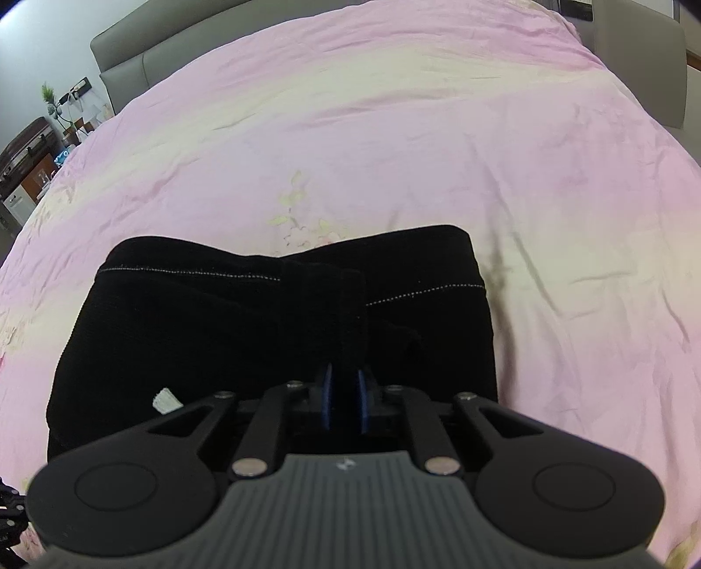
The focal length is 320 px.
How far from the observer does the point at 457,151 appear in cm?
31.3

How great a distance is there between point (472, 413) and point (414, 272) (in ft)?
0.396

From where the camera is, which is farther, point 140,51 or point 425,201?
point 140,51

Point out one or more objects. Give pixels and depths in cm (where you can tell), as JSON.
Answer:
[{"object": "pants", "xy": [218, 324], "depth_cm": 16.4}, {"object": "white label", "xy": [166, 401], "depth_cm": 14.7}, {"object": "grey headboard", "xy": [145, 52], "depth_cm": 86.6}, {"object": "pink flowered sheet", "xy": [394, 131], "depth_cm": 36.2}, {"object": "bedside cabinet", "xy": [19, 205]}]

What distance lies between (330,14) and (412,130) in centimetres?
58.1

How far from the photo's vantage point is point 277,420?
7.5cm

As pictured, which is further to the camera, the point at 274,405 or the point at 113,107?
the point at 113,107

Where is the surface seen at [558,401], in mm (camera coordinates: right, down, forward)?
(134, 67, 167)

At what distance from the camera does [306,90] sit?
0.485 metres

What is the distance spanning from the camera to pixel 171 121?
608mm

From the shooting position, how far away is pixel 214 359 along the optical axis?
0.158 m

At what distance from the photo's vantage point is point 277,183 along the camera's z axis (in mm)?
359

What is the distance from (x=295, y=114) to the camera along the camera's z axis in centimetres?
44.9

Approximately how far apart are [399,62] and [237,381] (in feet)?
1.875

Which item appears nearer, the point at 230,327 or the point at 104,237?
the point at 230,327

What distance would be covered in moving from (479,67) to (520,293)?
457mm

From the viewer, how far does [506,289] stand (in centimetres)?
22.0

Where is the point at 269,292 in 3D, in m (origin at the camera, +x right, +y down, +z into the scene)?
(-0.039, -0.001, 0.167)
